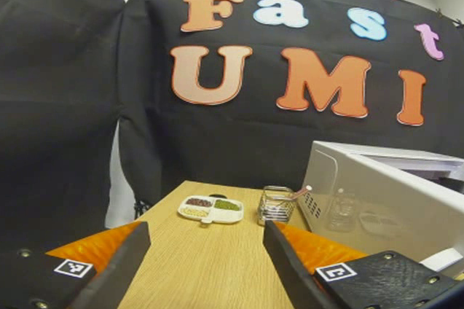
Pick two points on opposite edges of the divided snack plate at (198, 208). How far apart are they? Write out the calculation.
True size ≈ 17.7 cm
Opposite edges: (178, 207), (243, 212)
Size in the image = √((243 − 178)² + (212 − 207)²) = 65 px
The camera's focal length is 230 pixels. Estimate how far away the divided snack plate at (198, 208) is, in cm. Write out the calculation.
Depth = focal length × true size / size in the image = 230 × 17.7 / 65 = 62.6 cm
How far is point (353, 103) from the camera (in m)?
0.759
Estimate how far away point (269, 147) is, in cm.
85.9
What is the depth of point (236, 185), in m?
0.911
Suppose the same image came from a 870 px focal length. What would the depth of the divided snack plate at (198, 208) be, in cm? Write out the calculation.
Depth = focal length × true size / size in the image = 870 × 17.7 / 65 = 236.9 cm
